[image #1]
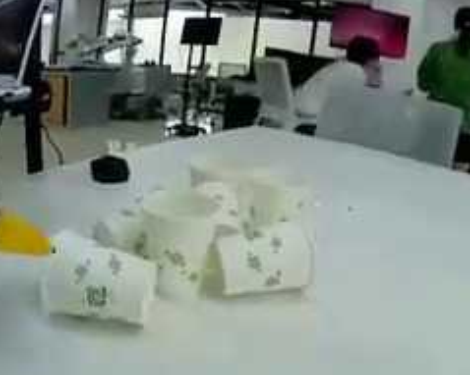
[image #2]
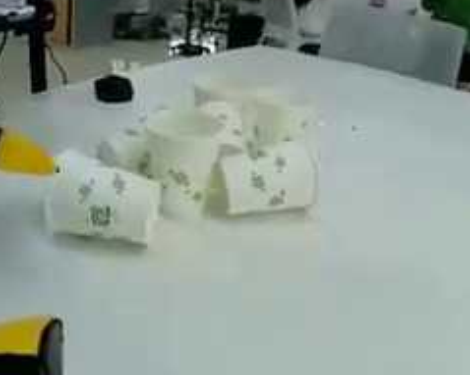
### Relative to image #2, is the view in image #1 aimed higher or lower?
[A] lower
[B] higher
[B]

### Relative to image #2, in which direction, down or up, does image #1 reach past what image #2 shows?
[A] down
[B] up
[B]

